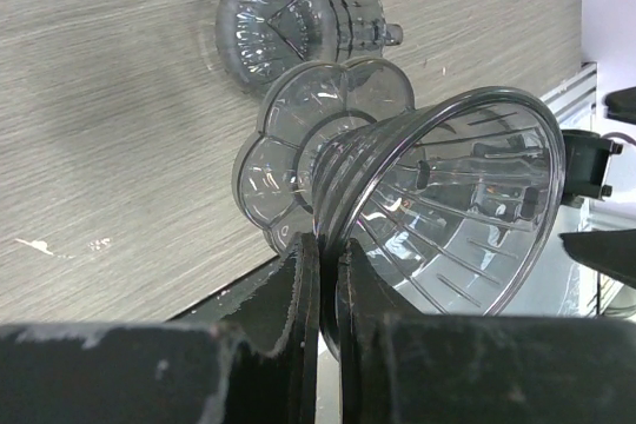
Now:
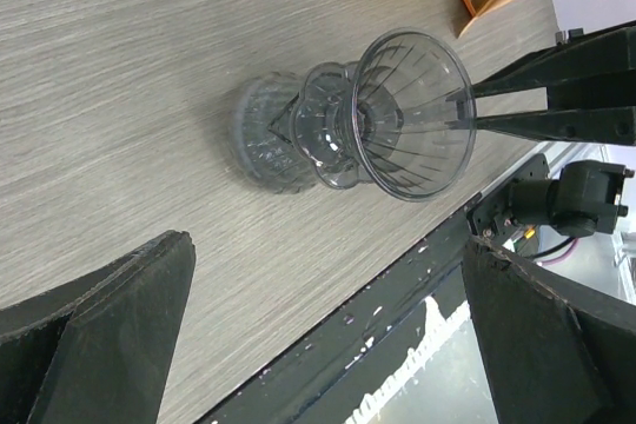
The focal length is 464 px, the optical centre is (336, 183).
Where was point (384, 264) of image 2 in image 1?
hidden
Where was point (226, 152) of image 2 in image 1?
[211, 46]
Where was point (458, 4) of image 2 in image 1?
out of view
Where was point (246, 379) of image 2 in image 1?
[203, 298]
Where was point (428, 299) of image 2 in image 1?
hidden
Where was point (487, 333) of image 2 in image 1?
on the gripper
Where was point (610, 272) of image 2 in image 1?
hidden
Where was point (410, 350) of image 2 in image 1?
hidden
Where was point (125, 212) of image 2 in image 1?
[85, 96]
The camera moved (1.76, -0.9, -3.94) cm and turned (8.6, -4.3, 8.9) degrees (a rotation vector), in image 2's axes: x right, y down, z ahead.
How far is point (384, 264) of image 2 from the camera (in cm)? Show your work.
Same point in image 1: hidden, so can't triangulate
Estimated depth ≈ 50.8 cm
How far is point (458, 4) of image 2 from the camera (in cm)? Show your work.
Same point in image 1: out of view, so can't triangulate
Estimated depth ≈ 59.6 cm
